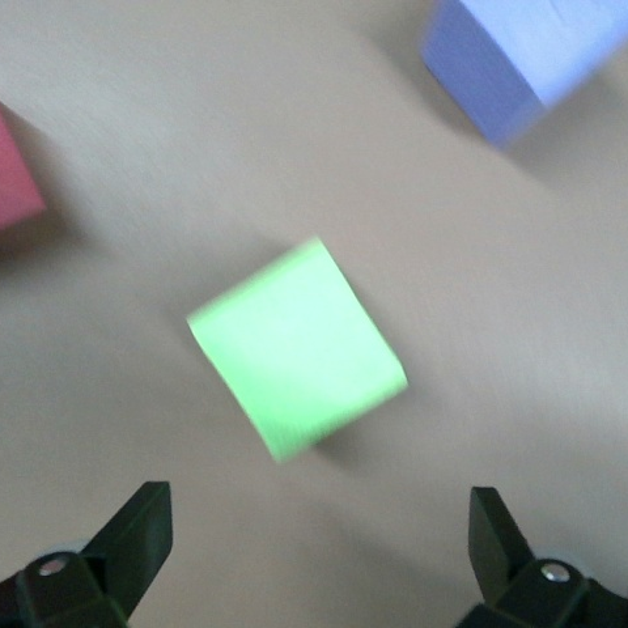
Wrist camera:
Is the gripper to the left of the green block in the image?
=> No.
Give the up/down error between the gripper's forward axis and the green block, measured in the wrist camera view. Tell me briefly.
=> Around 54 millimeters up, I think.
